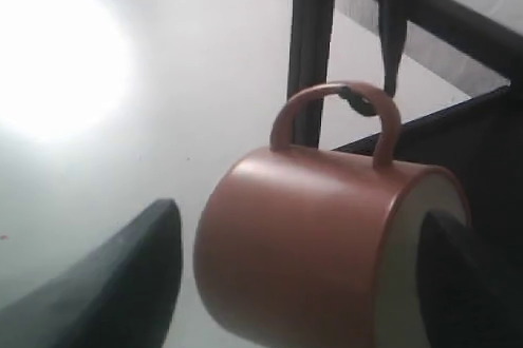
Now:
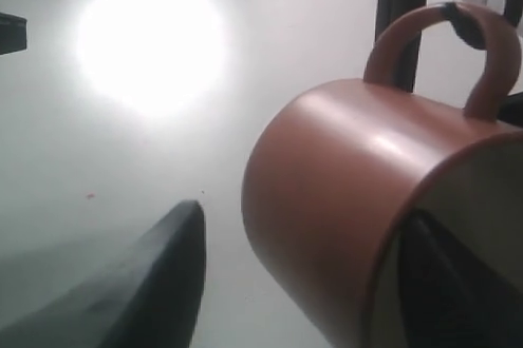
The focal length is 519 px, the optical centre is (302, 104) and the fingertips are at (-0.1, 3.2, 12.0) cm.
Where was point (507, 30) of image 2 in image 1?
[390, 101]
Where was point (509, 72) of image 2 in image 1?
[395, 129]
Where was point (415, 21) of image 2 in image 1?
[315, 93]
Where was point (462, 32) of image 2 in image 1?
[356, 106]
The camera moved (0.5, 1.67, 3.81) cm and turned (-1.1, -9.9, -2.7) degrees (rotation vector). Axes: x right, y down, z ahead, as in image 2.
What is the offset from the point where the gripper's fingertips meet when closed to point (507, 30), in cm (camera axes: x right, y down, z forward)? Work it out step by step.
Same point in image 1: (390, 101)
Lens distortion: small
Without the rotation = (390, 101) rotated by (1.1, 9.9, 2.7) degrees = (486, 97)
Disparity in y = 97 - 30 = 67 px
Pixels from centre = 97 - 104 = -7 px
Depth = (focal length × move down - pixels from centre × move ahead) / disparity = (519 × 1.67 - (-7) × 3.81) / 67 = (866.73 - (-26.67)) / 67 = 893.4 / 67 = 13.3 cm
Right of the camera = (x - centre x) × depth / focal length = (507 - 302) × 13.3 / 519 = 5.3 cm
Down from the camera = (y - centre y) × depth / focal length = (30 - 104) × 13.3 / 519 = -1.9 cm
Offset = (right, down, depth) - fingertips = (5.3, -1.9, 13.3) - (-0.1, 3.2, 12.0) = (5.4, -5.1, 1.3) cm
Between the fingers? no
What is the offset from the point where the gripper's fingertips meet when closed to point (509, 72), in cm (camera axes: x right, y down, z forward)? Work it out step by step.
Same point in image 1: (395, 129)
Lens distortion: small
Without the rotation = (395, 129) rotated by (1.1, 9.9, 2.7) degrees = (490, 127)
Disparity in y = 127 - 72 = 55 px
Pixels from centre = 127 - 104 = 23 px
Depth = (focal length × move down - pixels from centre × move ahead) / disparity = (519 × 1.67 - 23 × 3.81) / 55 = (866.73 - 87.63) / 55 = 779.1 / 55 = 14.2 cm
Right of the camera = (x - centre x) × depth / focal length = (509 - 302) × 14.2 / 519 = 5.7 cm
Down from the camera = (y - centre y) × depth / focal length = (72 - 104) × 14.2 / 519 = -0.9 cm
Offset = (right, down, depth) - fingertips = (5.7, -0.9, 14.2) - (-0.1, 3.2, 12.0) = (5.8, -4.1, 2.2) cm
Between the fingers? no
